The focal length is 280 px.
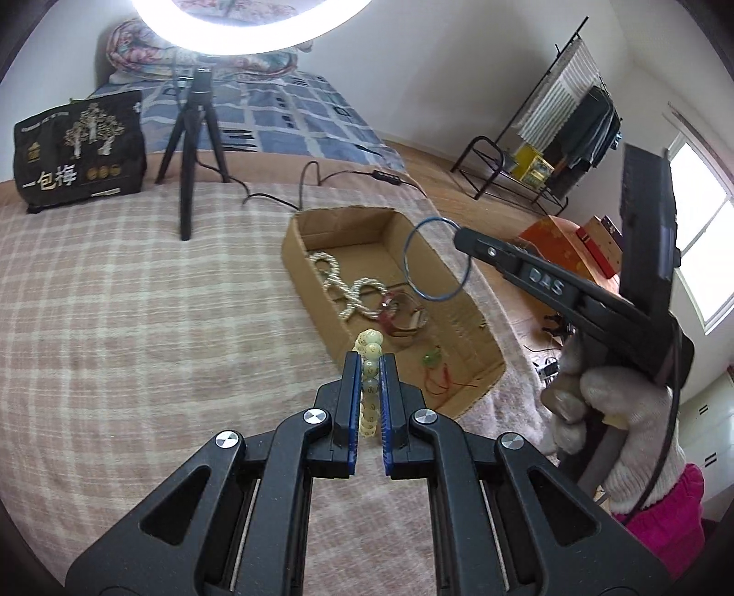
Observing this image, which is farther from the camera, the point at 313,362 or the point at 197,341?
the point at 313,362

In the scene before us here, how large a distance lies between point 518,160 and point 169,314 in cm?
229.5

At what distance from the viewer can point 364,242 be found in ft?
1.32

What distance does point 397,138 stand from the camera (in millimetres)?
1758

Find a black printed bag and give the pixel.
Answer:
[78, 146]

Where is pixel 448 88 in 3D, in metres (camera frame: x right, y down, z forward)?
(0.536, -1.341, 1.483)

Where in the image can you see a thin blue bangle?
(435, 259)

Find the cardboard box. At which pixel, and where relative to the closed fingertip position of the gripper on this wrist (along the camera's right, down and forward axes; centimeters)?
[303,256], offset (-6.3, -6.6, 13.8)

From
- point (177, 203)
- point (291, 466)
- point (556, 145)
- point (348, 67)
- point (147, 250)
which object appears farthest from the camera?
point (556, 145)

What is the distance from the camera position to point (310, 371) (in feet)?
0.86

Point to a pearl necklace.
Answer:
(349, 293)

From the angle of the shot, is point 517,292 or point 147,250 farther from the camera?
point 517,292

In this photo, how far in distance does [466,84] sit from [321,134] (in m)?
1.53

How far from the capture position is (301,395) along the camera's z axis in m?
0.24

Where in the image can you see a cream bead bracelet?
[370, 352]

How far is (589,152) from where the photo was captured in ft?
4.86

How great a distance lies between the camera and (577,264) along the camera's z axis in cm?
128.4

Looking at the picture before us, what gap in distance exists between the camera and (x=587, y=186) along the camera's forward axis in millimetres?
2179

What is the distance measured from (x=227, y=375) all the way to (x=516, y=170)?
226.9 cm

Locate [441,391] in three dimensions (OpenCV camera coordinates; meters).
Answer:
(0.084, 0.117, 0.303)

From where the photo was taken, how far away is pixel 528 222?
6.931 feet

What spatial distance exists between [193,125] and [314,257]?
0.22 meters
